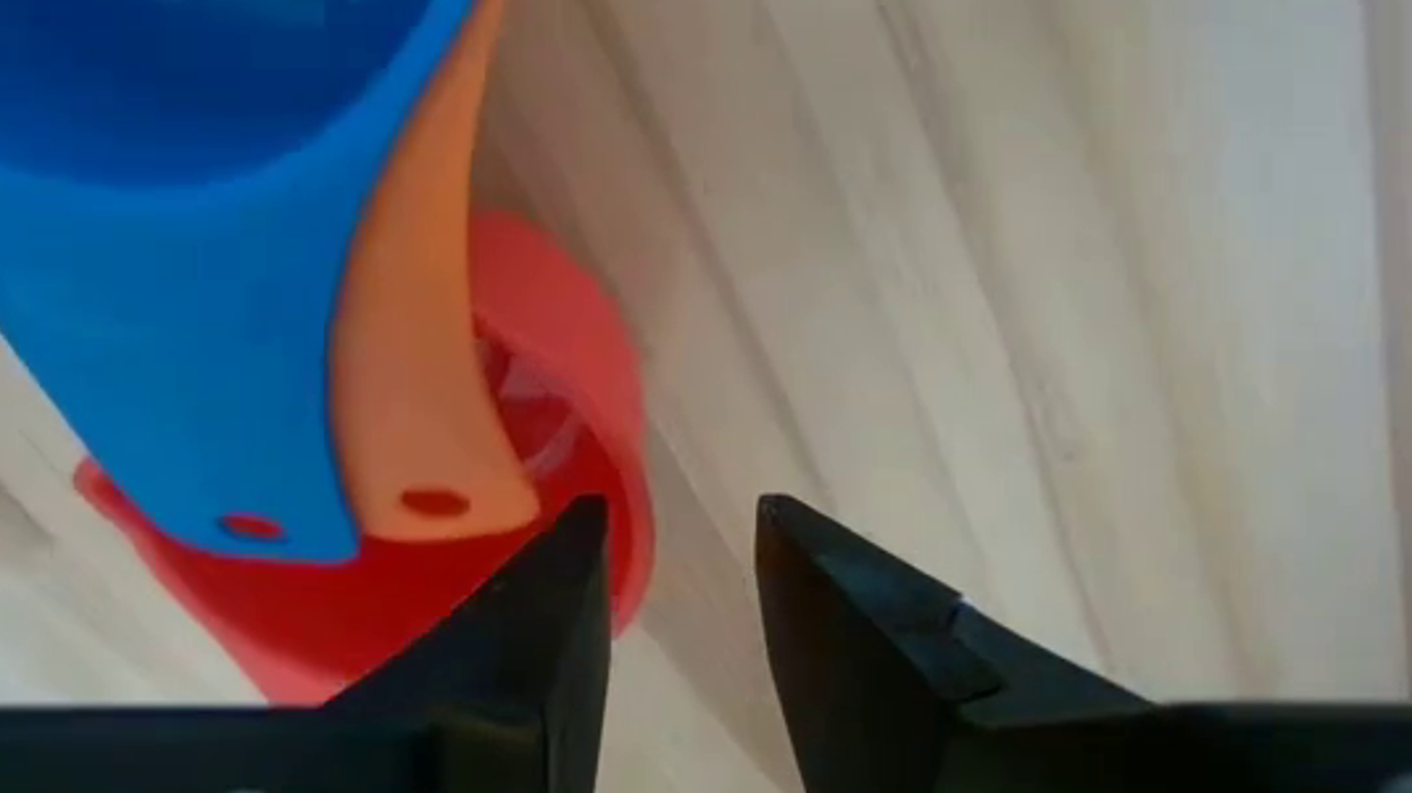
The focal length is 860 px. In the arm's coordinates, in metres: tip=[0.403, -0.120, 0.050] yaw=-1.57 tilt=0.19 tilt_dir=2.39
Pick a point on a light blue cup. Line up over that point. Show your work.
Light blue cup: at (111, 80)
Spot straight below the gripper: (706, 358)
Gap right in the image ≈ -0.069 m
Gap up in the image ≈ 0.052 m
Image right, in the arm's axes = (cos(yaw), sin(yaw)) = (cos(-1.57), sin(-1.57)) = (0.001, -1.000)
Image up, in the arm's axes = (-sin(yaw), cos(yaw)) = (1.000, 0.001)
Move = gap right * image right + gap up * image up = -0.069 * (0.001, -1.000) + 0.052 * (1.000, 0.001) = (0.052, 0.069) m
Target = tip + move = (0.403, -0.120) + (0.052, 0.069) = (0.455, -0.051) m
Distance to move = sqrt(0.052^2 + 0.069^2) = 0.086 m
Lined up before the move (within 0.02 m)? 0.086 >= 0.02, so no
